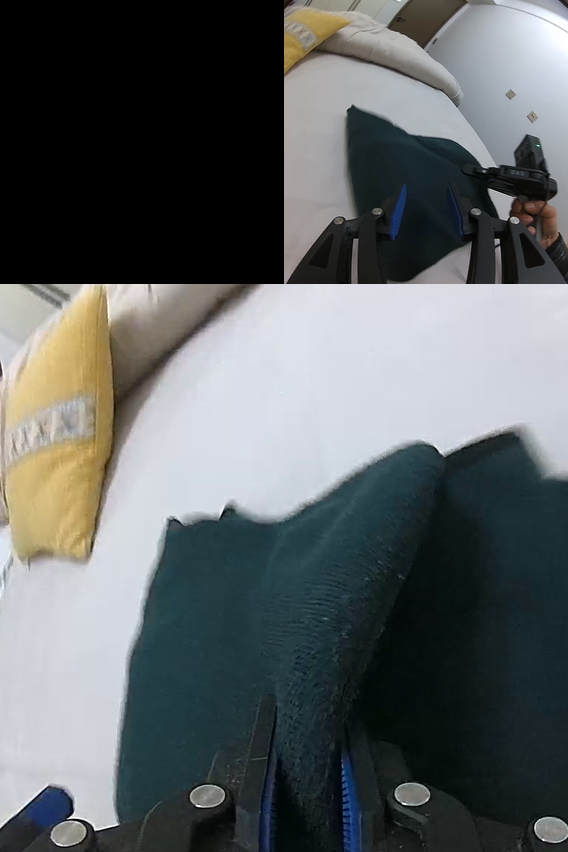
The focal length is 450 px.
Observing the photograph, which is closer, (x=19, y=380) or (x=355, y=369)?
(x=355, y=369)

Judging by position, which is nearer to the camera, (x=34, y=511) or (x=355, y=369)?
(x=355, y=369)

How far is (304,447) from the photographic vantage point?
293 millimetres

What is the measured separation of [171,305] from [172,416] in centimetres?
18.2

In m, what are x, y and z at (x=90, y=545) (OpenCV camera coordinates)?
(-0.245, -0.031, 0.535)

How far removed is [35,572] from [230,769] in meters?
0.79

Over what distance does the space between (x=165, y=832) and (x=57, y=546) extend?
0.57m

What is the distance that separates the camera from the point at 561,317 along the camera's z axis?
7.06 inches

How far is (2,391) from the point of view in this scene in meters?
0.92

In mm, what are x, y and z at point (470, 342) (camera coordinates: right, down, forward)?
(105, -132, 221)

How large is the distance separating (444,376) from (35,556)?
80.0 centimetres

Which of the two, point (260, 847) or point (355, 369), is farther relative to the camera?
point (355, 369)

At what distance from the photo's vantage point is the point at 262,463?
0.32 meters

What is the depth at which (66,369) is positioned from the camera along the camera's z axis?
52.1 cm

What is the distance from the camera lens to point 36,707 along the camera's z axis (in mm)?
516

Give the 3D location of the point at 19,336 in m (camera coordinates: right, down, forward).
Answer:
(-1.363, -1.206, 1.800)

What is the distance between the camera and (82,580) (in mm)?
525

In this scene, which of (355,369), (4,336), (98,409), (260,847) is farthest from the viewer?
(4,336)

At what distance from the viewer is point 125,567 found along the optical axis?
17.11 inches

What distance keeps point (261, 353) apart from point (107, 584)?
0.928ft

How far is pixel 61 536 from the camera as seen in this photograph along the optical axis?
544mm

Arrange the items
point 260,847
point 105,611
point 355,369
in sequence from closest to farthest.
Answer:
1. point 260,847
2. point 355,369
3. point 105,611

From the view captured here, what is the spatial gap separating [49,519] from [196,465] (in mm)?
283
